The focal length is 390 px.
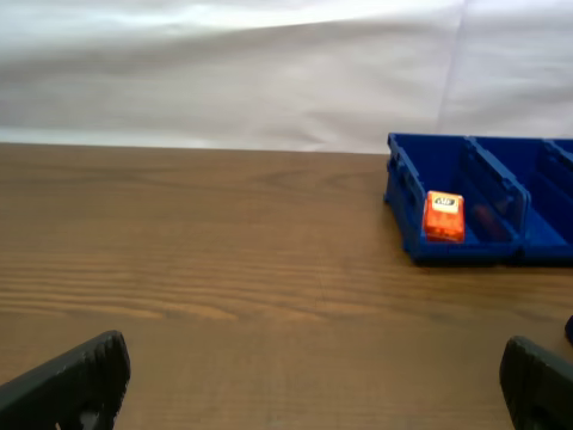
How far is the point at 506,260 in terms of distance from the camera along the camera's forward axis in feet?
1.231

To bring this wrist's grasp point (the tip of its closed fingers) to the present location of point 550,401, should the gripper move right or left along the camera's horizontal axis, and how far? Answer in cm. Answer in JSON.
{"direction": "right", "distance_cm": 4.5}

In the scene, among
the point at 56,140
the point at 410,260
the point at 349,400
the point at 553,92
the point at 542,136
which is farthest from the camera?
the point at 56,140

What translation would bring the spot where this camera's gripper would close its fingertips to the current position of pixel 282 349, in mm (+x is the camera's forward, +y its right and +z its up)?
(204, -8, -68)

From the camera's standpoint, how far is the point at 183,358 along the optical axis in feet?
0.960

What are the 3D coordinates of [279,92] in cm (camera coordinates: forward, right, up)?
(57.1, -0.9, 18.0)

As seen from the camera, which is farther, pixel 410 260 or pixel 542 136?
pixel 542 136

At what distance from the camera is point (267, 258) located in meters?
0.393

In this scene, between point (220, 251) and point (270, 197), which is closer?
point (220, 251)

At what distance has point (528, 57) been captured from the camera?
52.3 cm

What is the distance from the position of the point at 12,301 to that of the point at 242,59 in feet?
1.317

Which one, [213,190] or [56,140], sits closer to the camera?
[213,190]

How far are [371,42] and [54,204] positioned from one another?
1.500ft

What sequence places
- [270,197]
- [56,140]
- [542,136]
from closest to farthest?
1. [270,197]
2. [542,136]
3. [56,140]

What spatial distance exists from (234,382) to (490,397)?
18.1cm

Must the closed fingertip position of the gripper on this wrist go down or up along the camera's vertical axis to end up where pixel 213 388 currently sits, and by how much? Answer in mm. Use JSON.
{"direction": "down", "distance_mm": 85}

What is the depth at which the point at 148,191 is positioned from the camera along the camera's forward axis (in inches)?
19.89

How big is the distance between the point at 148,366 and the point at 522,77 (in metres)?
0.594

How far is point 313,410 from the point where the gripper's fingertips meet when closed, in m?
0.189

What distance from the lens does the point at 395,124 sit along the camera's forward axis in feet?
1.917

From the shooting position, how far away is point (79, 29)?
0.547 metres

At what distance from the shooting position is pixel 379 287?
1.176 feet

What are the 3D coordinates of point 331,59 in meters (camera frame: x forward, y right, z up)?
(0.541, 0.063, 0.219)

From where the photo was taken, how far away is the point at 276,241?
417 millimetres

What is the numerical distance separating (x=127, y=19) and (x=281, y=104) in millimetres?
237

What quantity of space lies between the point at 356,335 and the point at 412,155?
0.257 m

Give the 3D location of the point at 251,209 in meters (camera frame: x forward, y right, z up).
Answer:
(0.471, -0.042, 0.007)
